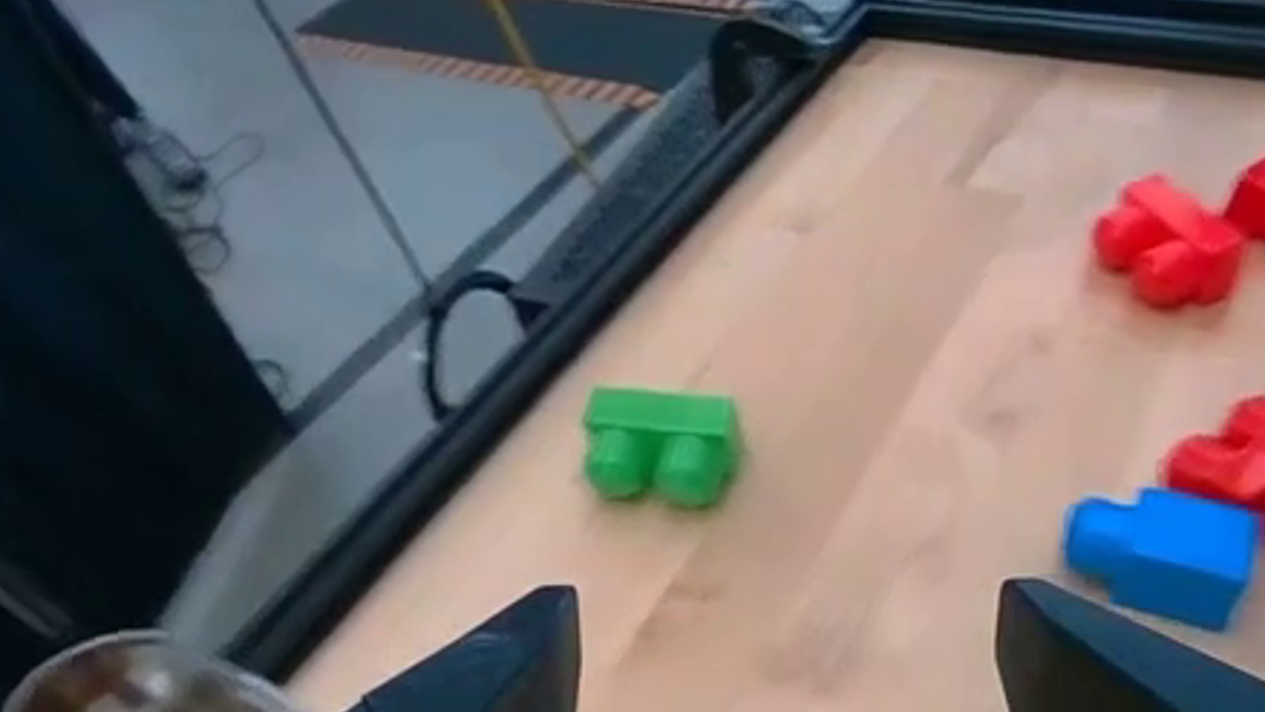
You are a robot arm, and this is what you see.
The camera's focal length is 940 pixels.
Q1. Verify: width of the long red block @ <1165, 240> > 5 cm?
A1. yes

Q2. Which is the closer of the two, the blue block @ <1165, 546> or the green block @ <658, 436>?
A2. the blue block

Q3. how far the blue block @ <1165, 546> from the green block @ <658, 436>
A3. 19.3 cm

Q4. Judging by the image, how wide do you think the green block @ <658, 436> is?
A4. 4.2 cm

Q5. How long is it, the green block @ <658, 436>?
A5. 6.3 cm

